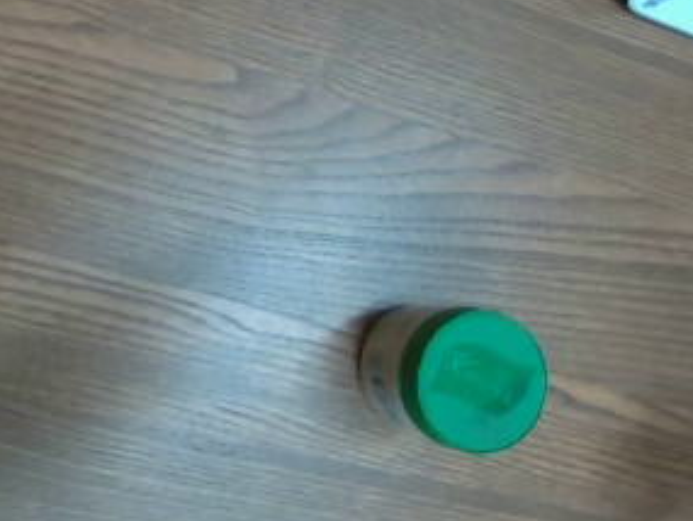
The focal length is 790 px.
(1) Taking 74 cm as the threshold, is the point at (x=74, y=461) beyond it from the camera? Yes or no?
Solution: no
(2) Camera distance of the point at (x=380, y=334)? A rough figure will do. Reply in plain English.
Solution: About 41 cm.
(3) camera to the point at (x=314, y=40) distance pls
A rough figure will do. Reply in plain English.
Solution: Maybe 44 cm.
